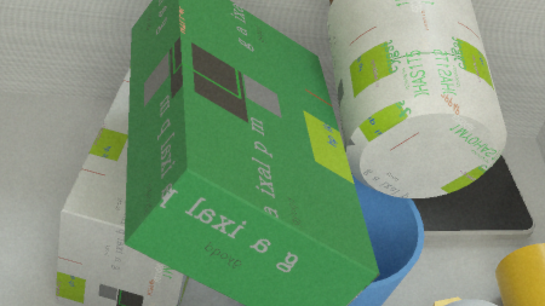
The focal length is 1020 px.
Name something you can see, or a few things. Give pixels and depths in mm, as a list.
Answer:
- jar [412, 74]: 474 mm
- box [240, 161]: 396 mm

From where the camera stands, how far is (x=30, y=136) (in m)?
0.615

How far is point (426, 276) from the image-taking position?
1.956 feet

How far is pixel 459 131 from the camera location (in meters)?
0.477

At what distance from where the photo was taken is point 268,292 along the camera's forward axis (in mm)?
401

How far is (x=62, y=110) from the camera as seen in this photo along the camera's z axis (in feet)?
2.085

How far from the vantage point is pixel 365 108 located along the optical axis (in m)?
0.479

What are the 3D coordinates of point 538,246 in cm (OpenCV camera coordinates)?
(14.6, 5.1, 56.9)

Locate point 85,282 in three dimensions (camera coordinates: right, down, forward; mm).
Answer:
(-96, 66, 514)

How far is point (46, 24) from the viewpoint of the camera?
0.603 m

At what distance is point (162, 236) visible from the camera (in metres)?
0.380
